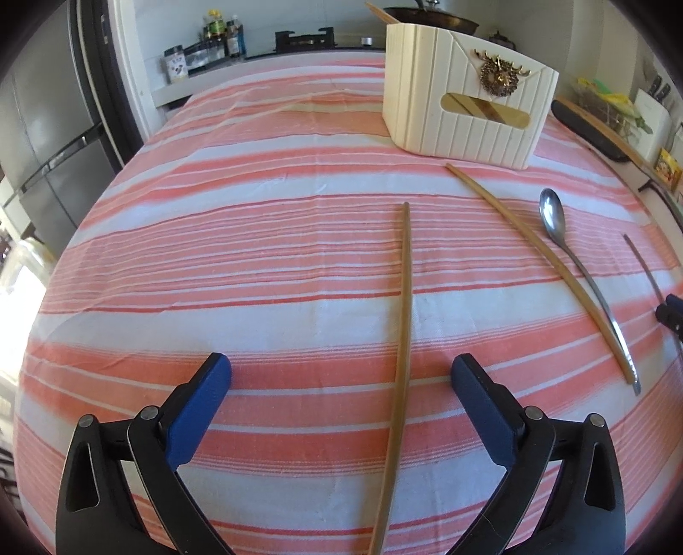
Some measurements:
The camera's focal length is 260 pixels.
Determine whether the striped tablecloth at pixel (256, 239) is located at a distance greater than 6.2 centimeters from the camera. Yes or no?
Yes
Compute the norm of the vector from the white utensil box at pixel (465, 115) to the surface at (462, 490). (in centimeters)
Roughly 25.9 centimeters
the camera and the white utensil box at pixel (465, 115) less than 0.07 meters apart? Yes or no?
No
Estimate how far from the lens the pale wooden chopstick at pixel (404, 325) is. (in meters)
Roughly 0.121 meters
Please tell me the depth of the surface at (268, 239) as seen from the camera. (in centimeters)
Roughly 15.4 centimeters
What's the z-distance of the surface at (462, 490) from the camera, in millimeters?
Roughly 74 millimeters
